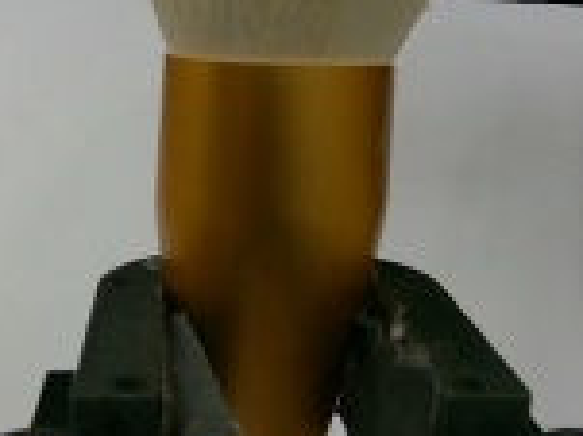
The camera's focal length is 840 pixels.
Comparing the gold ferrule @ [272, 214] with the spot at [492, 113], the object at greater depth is the spot at [492, 113].
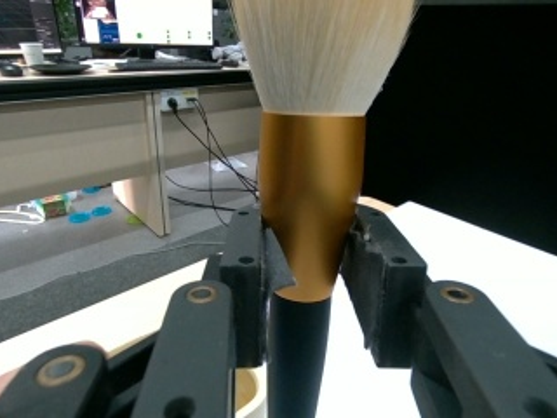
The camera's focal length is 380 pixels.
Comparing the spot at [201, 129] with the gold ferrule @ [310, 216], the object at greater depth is the spot at [201, 129].
